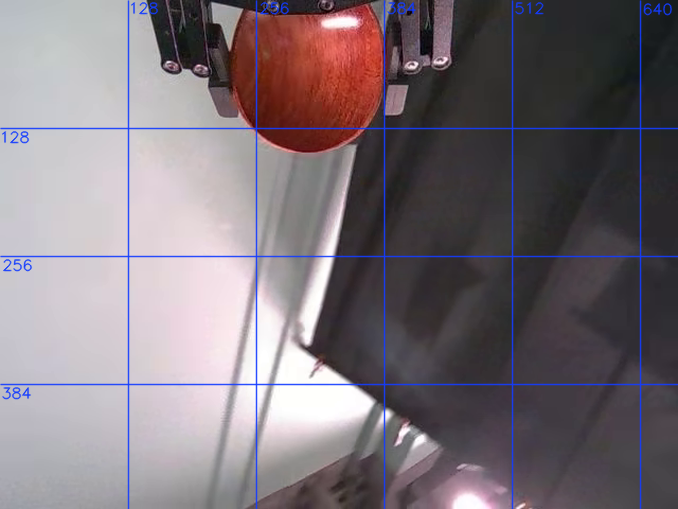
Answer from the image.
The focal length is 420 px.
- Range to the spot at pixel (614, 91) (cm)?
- 69.5 centimetres.
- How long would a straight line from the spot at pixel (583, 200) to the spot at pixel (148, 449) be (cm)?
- 118.0 centimetres.
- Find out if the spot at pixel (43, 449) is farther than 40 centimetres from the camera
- Yep.
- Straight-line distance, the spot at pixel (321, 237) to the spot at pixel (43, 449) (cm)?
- 77.8 centimetres.
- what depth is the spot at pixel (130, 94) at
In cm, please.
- 66.3 centimetres.
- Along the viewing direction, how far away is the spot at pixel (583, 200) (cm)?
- 74.8 centimetres.
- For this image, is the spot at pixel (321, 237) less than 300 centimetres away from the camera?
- Yep.
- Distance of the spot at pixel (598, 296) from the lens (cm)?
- 75.8 centimetres.
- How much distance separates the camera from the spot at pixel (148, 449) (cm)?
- 109.7 centimetres.
